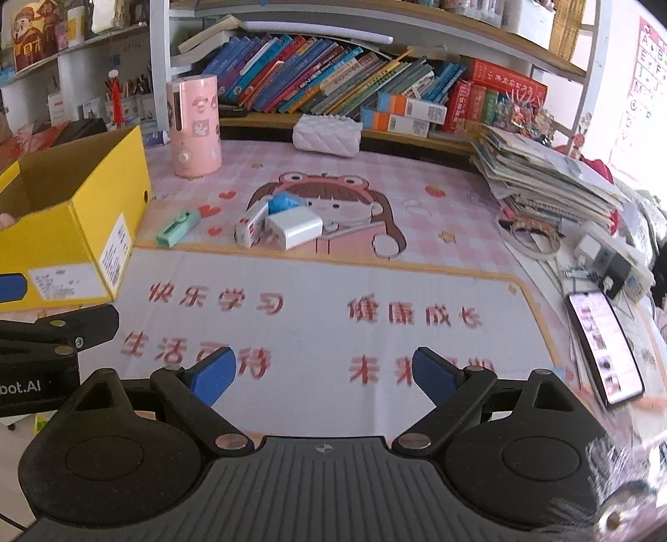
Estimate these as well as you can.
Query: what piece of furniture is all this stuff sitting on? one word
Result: Desk
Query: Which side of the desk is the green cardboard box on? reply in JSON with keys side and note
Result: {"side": "left", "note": "the cardboard box is yellow, not green"}
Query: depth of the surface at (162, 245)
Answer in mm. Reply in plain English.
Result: It's about 324 mm away.
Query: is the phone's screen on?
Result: Yes, the phone's screen is lit up.
